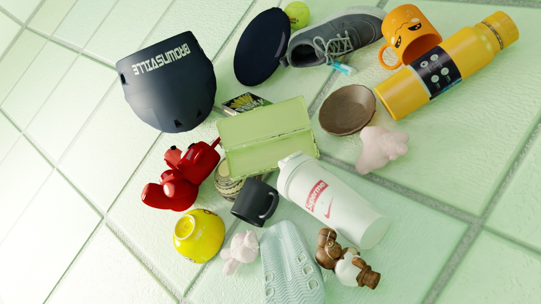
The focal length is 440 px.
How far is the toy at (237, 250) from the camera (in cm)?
85.5
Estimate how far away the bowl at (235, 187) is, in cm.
94.5
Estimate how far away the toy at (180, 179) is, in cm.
97.5
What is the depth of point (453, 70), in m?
0.731
